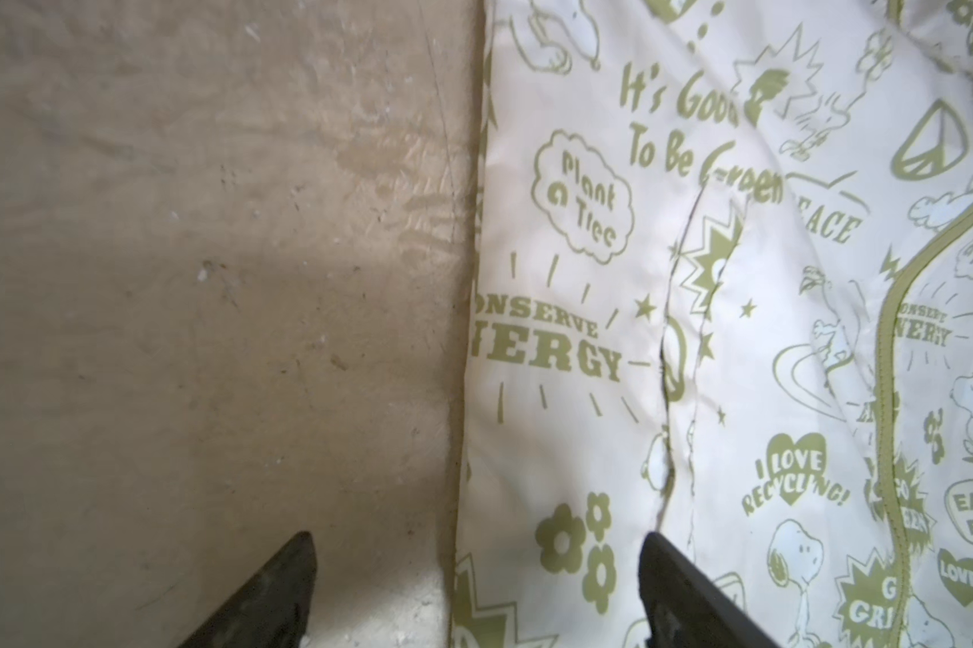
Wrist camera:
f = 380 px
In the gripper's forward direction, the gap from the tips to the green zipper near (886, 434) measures 8.8 cm.
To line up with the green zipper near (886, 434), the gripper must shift right.
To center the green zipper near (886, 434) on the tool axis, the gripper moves 20.4 cm right and 3.9 cm down.
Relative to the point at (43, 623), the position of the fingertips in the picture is higher.
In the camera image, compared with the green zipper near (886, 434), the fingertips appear lower.
